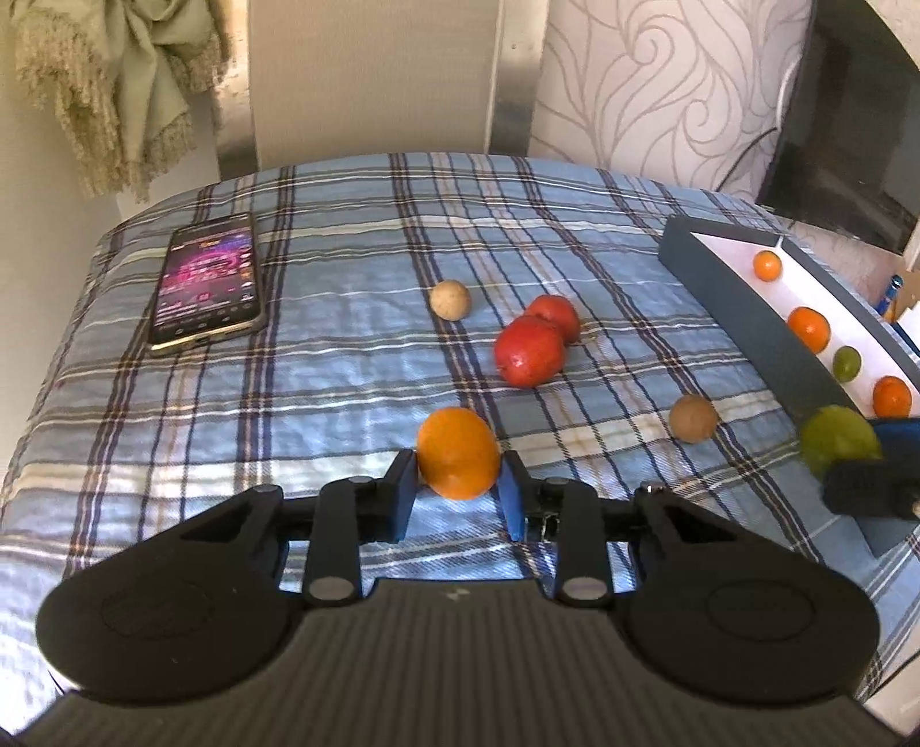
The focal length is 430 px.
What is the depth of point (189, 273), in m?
0.252
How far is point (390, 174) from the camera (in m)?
0.368
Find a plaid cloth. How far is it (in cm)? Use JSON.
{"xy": [132, 442], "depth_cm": 16.2}
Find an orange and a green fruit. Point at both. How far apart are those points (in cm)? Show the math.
Orange: pixel (458, 450), depth ≈ 14.3 cm
Green fruit: pixel (822, 447), depth ≈ 10.0 cm
Difference across the image ≈ 11.8 cm
Depth difference = 14.3 - 10.0 = 4.3 cm
Straight-line distance = √(difference across the image² + depth difference²) = √(11.8² + 4.3²) = 12.6 cm
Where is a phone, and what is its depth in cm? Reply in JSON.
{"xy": [209, 286], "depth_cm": 24.3}
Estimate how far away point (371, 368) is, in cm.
21.3
